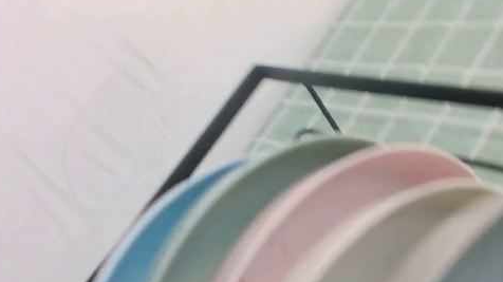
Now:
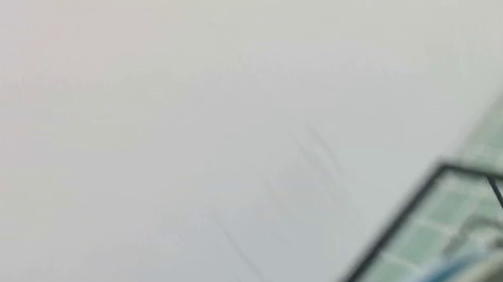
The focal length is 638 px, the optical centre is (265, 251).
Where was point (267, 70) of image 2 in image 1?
out of view
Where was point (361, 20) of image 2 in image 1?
out of view
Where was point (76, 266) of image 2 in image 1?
out of view
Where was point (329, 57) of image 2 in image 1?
out of view
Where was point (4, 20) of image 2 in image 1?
out of view
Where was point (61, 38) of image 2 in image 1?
out of view
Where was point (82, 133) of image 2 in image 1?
out of view
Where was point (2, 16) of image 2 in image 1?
out of view
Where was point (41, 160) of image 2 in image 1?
out of view
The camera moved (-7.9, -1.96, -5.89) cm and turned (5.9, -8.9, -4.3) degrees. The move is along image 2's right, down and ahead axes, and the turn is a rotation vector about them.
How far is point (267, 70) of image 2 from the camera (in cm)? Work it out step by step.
Match in image 1: out of view, so can't triangulate
Depth by eye: about 61.3 cm
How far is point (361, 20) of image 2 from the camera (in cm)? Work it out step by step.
Match in image 1: out of view, so can't triangulate
Depth by eye: about 65.3 cm
